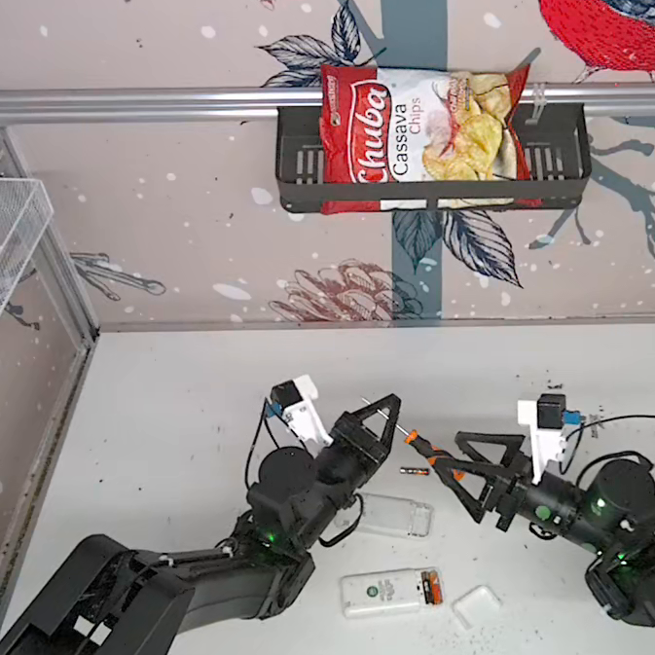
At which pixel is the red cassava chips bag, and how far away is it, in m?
(378, 126), 0.883 m
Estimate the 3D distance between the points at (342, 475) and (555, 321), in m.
0.646
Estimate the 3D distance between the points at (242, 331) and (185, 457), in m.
0.297
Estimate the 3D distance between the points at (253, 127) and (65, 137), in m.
0.270
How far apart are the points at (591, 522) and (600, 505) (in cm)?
3.7
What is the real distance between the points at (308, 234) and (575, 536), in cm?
65.6
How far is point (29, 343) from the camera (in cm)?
112.9
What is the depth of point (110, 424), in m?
1.105
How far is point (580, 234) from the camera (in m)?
1.159
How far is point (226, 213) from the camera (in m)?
1.117
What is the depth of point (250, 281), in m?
1.220
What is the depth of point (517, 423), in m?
0.740
